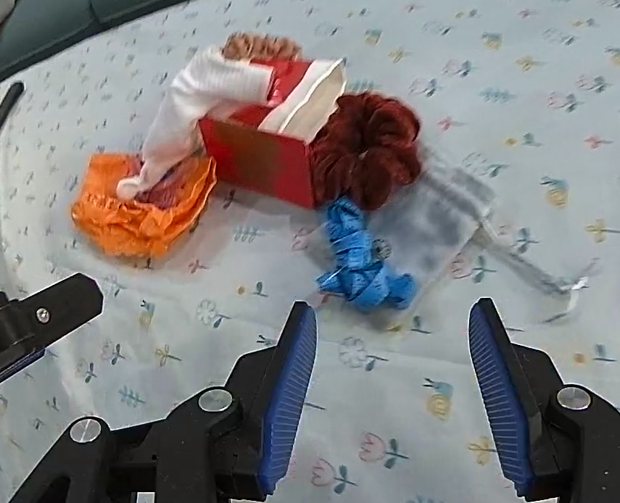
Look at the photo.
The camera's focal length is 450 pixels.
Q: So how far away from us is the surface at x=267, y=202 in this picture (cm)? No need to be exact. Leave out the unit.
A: 31
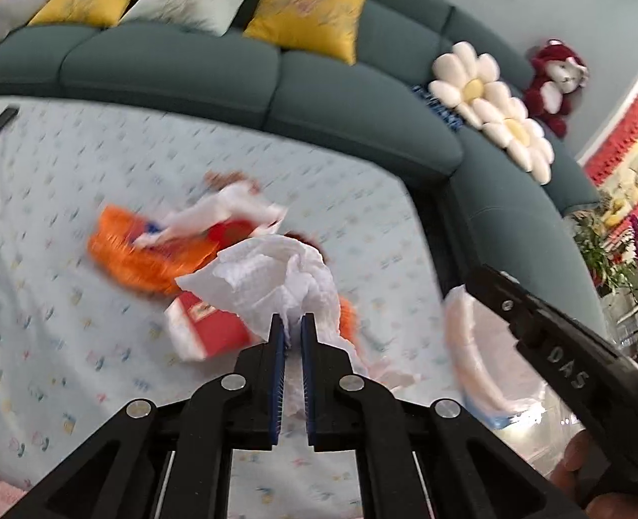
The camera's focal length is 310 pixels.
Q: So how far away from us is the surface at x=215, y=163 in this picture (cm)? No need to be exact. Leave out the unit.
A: 44
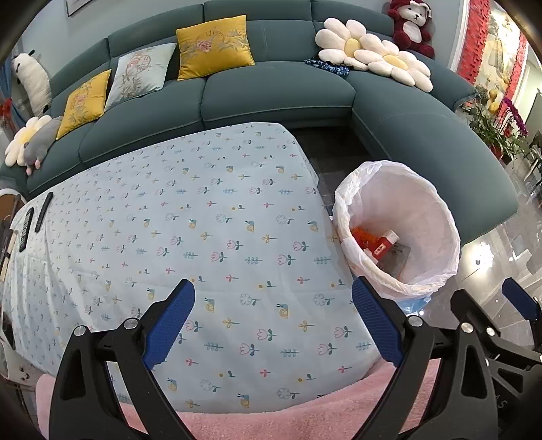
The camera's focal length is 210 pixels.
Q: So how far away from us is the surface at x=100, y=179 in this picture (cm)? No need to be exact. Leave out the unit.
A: 42
